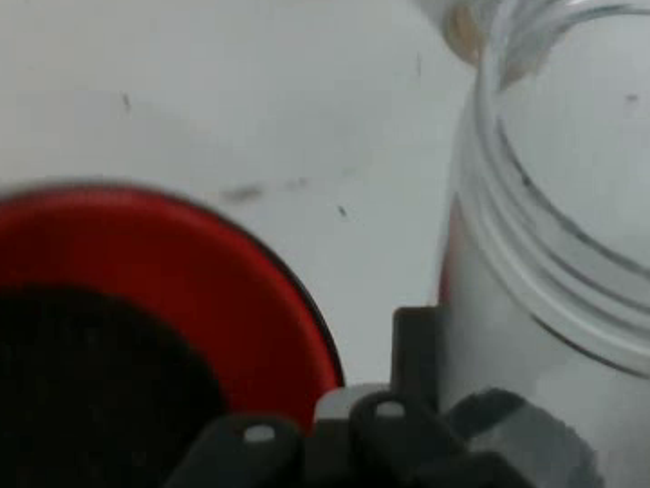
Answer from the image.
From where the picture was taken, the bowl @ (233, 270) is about 38 cm away.
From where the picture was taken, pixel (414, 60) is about 51 cm away.
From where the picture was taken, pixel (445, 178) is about 49 cm away.
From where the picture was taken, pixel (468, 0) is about 50 cm away.
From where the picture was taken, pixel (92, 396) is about 37 cm away.
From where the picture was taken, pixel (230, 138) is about 46 cm away.
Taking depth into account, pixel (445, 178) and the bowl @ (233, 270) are 15 cm apart.
